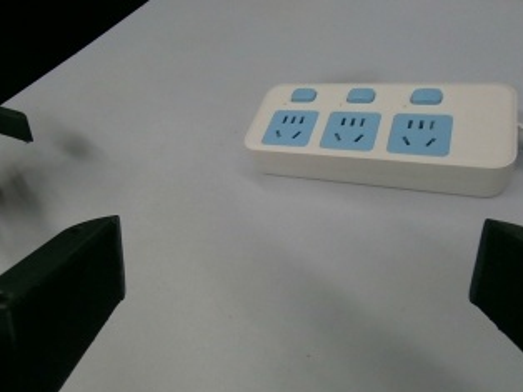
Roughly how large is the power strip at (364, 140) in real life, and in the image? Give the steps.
Physical size ~ 16.4 cm
Endpoints: (245, 140), (517, 140)
Size in pixels = 517 - 245 = 272 px
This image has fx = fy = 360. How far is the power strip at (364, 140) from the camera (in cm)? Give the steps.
Distance = focal length * physical size / size in pixels = 360 * 16.4 / 272 = 21.7 cm
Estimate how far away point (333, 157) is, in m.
0.230
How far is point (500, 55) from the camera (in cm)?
27.4
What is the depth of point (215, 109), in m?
0.341
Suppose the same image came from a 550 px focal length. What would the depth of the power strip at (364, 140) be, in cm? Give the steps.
Distance = focal length * physical size / size in pixels = 550 * 16.4 / 272 = 33.2 cm
